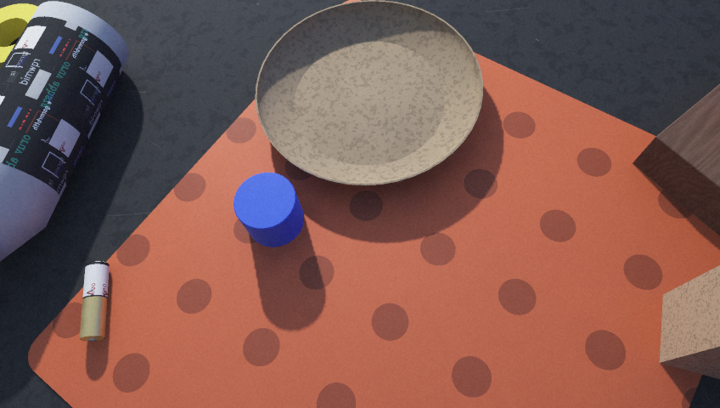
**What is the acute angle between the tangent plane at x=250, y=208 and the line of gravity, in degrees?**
90 degrees.

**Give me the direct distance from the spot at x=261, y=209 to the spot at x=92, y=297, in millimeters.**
123mm.

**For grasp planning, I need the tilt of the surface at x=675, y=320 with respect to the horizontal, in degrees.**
90 degrees.

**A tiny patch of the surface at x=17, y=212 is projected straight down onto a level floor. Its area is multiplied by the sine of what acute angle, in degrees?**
18 degrees.

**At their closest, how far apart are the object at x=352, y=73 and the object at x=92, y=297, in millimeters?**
137mm.

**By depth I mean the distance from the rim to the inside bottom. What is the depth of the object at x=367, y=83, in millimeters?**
19mm.

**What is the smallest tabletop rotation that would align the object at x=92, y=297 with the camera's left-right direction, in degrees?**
81 degrees.

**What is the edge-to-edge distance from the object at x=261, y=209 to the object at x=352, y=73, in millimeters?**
15mm.

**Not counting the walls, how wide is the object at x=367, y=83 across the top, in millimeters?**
166mm.

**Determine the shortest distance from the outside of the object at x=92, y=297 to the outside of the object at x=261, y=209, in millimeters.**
95mm.

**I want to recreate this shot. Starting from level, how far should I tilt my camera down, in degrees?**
65 degrees.

